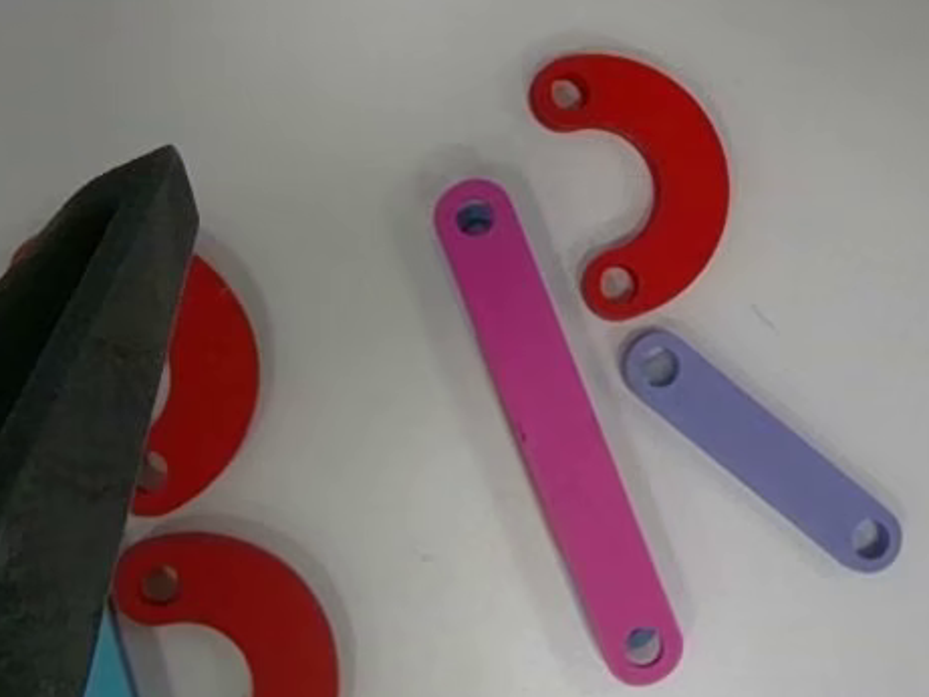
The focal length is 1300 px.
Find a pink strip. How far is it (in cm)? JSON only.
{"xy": [506, 299], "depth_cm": 32.0}
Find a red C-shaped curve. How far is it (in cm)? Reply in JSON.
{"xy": [595, 91], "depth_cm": 33.6}
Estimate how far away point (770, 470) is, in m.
0.333
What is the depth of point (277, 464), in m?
0.316
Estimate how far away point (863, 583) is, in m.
0.339
